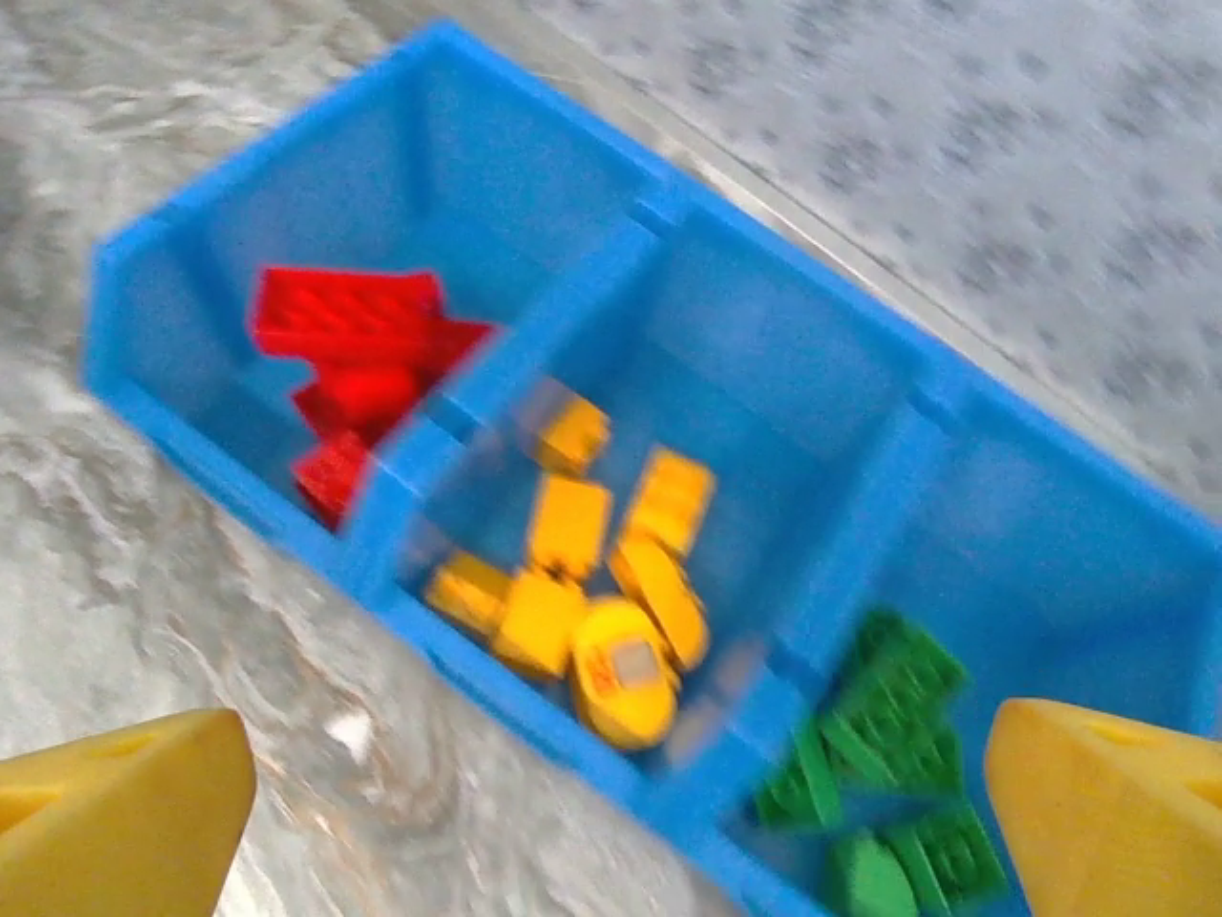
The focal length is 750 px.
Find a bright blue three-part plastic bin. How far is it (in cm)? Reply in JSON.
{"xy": [884, 476], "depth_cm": 30.1}
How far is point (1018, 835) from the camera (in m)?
0.088
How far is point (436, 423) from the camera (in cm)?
27.7
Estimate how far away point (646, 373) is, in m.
0.431
